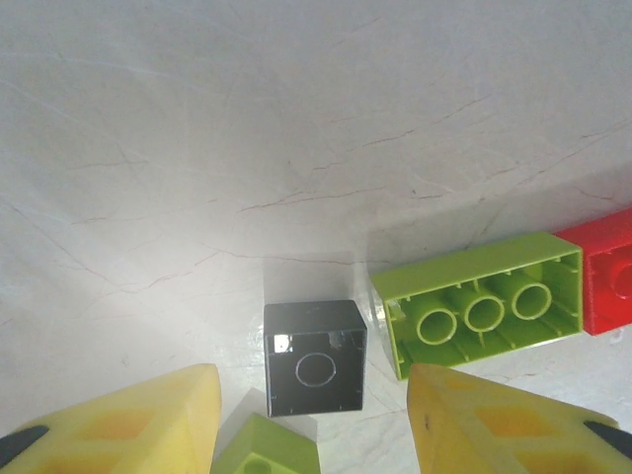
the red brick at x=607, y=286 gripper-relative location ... 97 mm right, 3 mm up and 38 mm forward
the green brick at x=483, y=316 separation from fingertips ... 66 mm
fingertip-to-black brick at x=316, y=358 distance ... 29 mm
